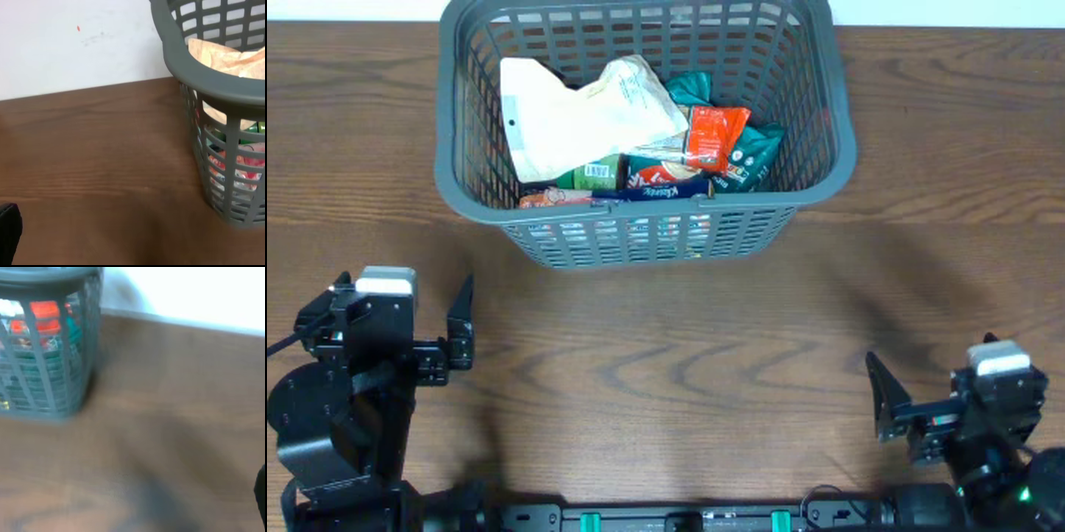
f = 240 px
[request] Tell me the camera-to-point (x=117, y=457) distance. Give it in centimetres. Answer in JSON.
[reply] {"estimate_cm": 39.6}
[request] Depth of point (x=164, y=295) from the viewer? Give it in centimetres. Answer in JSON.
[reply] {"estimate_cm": 63.8}
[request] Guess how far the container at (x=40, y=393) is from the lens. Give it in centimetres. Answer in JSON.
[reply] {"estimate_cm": 33.7}
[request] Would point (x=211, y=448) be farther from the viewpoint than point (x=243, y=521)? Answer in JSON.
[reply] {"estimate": true}
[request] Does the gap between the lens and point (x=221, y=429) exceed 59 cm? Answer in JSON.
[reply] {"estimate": false}
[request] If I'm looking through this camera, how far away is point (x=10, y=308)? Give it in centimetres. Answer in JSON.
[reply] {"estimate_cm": 23.9}
